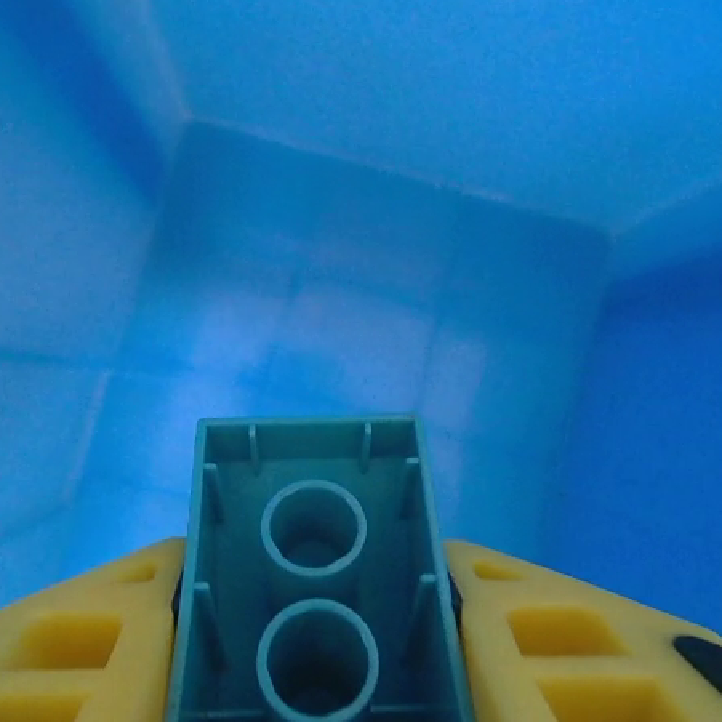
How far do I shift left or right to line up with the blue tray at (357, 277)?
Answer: Right: 1.1 centimetres
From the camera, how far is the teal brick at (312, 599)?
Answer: Roughly 7.9 centimetres
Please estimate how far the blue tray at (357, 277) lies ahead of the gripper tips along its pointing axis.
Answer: Roughly 9.3 centimetres
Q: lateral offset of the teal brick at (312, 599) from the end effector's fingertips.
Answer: Left: 0.1 centimetres
